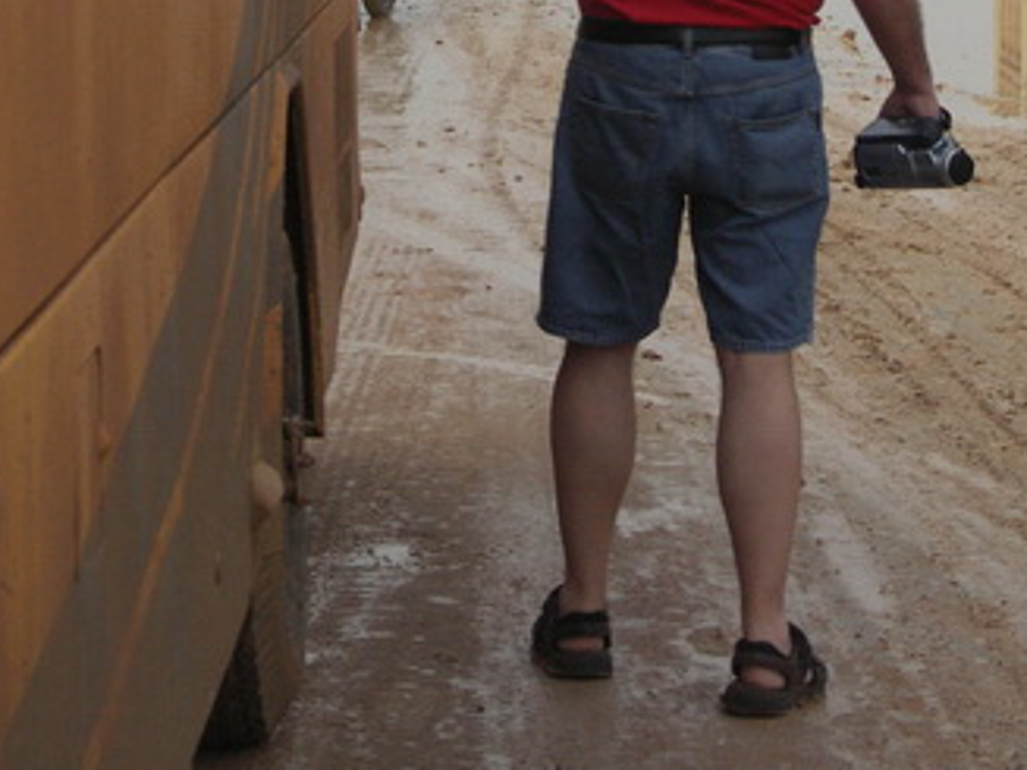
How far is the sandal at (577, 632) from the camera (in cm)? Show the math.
Endpoints: (559, 587), (559, 680)
Physical size ≈ 14.6 cm
Apparent size = 680 - 587 = 93 px
Focal length ≈ 5430 px
Depth = focal length * physical size / apparent size = 5430 * 14.6 / 93 = 852.5 cm
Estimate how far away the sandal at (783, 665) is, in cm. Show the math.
Endpoints: (723, 688), (826, 688)
Physical size ≈ 15.6 cm
Apparent size = 826 - 723 = 103 px
Depth = focal length * physical size / apparent size = 5430 * 15.6 / 103 = 822.4 cm
